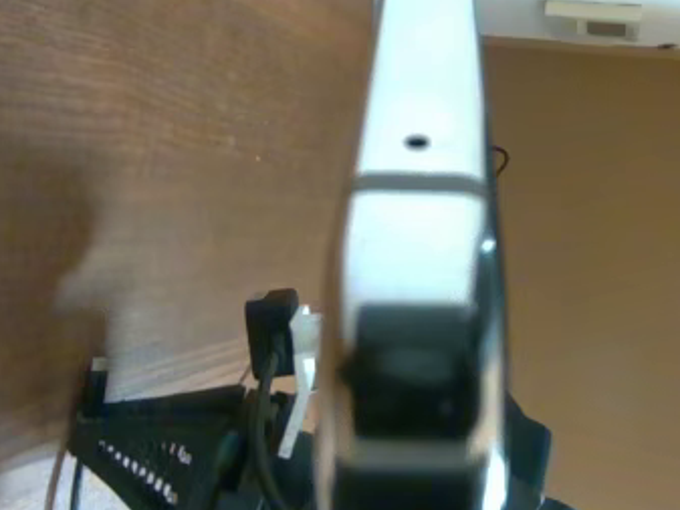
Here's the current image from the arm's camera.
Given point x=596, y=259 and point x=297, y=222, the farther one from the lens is point x=596, y=259.
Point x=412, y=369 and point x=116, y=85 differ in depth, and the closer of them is point x=412, y=369.
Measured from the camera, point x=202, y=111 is 0.427 meters away.
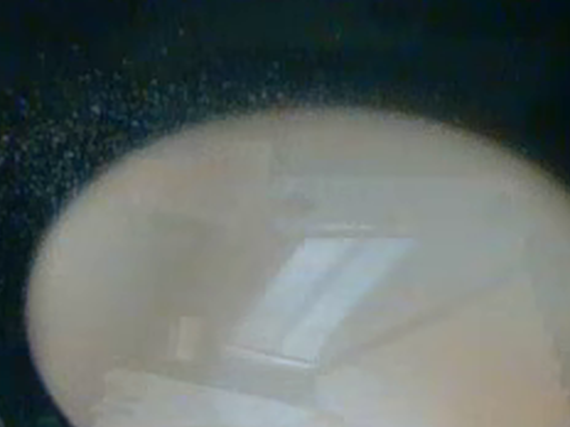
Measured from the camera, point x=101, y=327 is 0.078 meters away.
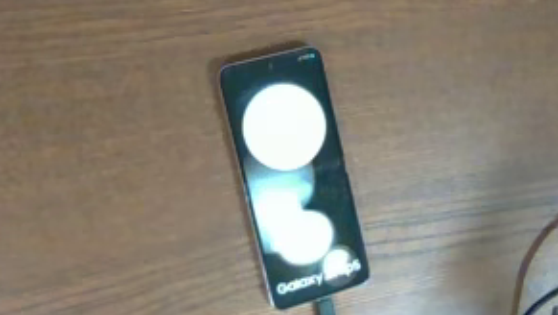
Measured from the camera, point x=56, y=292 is 0.386 meters away.
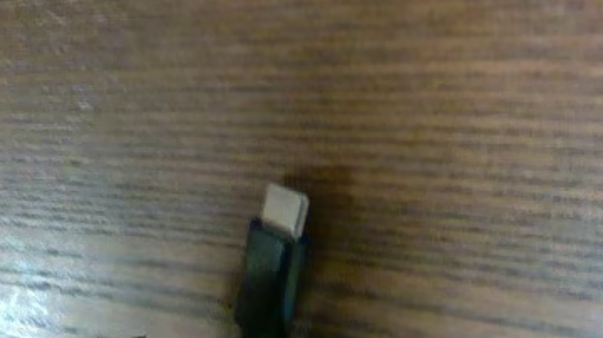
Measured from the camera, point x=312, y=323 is 0.098 meters away.
